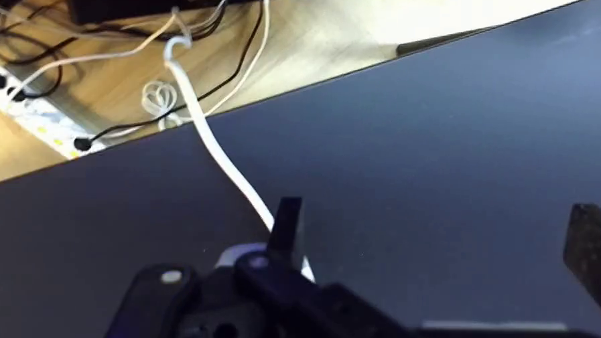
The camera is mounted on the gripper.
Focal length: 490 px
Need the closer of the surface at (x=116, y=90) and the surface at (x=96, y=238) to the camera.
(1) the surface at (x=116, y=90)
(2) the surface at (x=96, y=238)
2

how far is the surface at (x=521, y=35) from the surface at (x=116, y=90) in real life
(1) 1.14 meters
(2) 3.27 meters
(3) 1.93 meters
1

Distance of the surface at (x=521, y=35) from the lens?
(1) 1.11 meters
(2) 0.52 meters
2

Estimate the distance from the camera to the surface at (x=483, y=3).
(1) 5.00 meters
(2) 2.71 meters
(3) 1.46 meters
3

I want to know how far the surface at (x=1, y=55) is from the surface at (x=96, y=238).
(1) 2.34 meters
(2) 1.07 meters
2

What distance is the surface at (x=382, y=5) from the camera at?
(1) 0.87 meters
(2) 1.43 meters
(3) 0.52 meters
2

